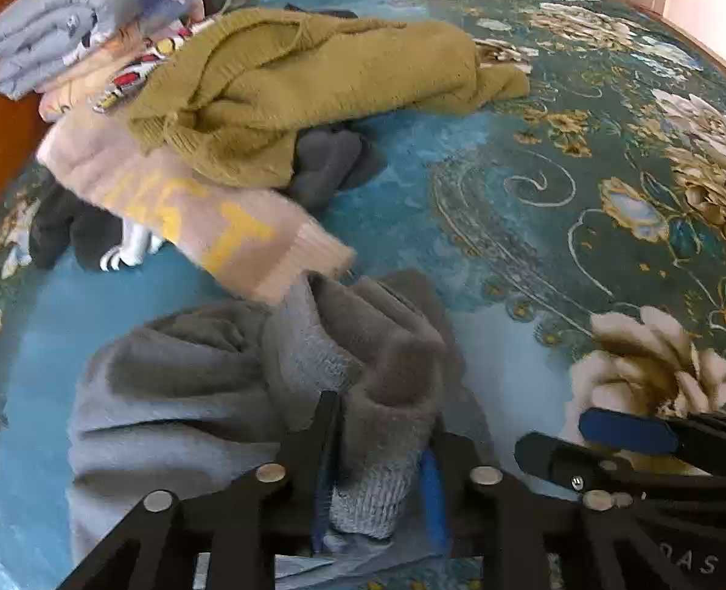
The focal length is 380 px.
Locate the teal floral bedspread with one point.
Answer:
(490, 192)

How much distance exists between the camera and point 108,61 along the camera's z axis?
0.592m

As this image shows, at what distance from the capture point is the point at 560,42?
0.518 metres

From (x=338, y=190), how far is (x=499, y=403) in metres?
0.235

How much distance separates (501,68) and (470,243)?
285 mm

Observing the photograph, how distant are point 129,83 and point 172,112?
91 mm

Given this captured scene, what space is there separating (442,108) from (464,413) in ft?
1.058

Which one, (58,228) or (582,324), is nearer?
(582,324)

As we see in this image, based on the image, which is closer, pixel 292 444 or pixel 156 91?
pixel 292 444

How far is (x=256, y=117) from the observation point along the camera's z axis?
31.9 centimetres

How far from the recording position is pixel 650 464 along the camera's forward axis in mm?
167

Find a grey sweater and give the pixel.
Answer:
[196, 399]

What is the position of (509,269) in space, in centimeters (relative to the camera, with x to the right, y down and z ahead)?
(11.0, -2.0, 26.8)

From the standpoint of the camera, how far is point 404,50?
328 millimetres

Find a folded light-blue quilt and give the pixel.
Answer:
[88,4]

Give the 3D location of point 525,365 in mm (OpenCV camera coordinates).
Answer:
(105, 46, 224)

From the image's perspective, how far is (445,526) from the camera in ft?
0.205

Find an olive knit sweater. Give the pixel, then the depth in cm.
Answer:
(307, 77), 32.5 cm

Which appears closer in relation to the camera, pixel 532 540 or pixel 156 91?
pixel 532 540

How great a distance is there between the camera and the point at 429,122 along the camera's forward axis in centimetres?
39.0

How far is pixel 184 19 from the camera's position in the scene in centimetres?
76.2
